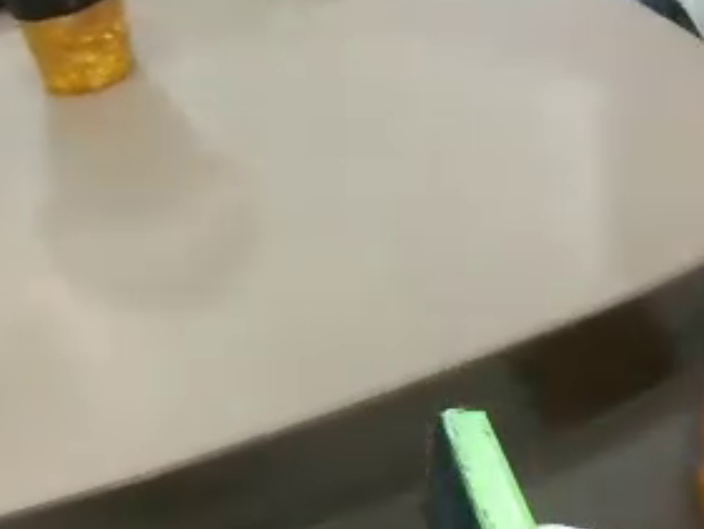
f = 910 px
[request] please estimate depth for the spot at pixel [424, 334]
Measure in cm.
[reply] Somewhere near 31.7 cm.
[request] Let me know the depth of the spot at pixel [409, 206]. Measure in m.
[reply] Depth: 0.374 m.
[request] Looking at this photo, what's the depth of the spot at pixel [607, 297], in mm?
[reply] It's 323 mm away.
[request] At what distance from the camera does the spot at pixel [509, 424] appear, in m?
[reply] The depth is 0.269 m.
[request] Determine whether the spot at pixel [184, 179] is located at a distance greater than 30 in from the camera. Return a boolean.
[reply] false
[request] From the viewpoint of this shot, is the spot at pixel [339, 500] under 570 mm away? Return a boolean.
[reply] true
